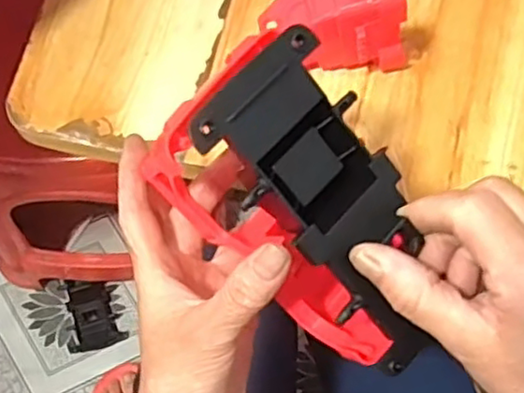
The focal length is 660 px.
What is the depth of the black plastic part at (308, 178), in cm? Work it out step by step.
Endpoints: (218, 89), (428, 344)
Actual size: about 14.4 cm
Size in pixels = sqrt((428 - 218)^2 + (344 - 89)^2) = 330 px
Depth = focal length * actual size / size in pixels = 660 * 14.4 / 330 = 28.8 cm
